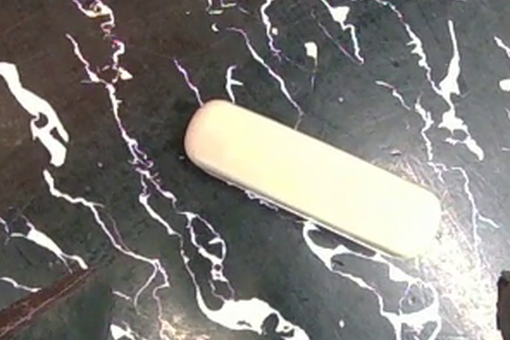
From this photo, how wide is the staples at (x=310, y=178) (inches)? It measures about 1.1 inches.
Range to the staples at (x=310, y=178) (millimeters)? I'd say 254 millimeters.
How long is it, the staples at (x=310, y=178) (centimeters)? I'd put the staples at (x=310, y=178) at 10.5 centimeters.
